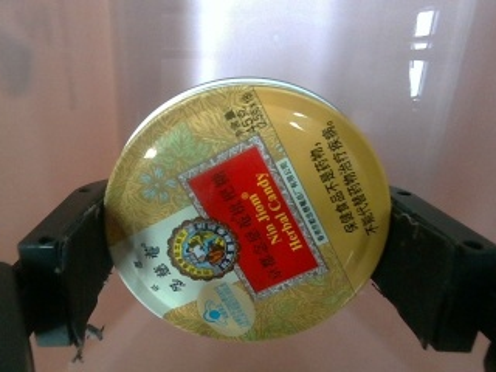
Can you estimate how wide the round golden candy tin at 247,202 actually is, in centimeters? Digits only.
6.8
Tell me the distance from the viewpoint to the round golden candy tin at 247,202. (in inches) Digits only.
3.1
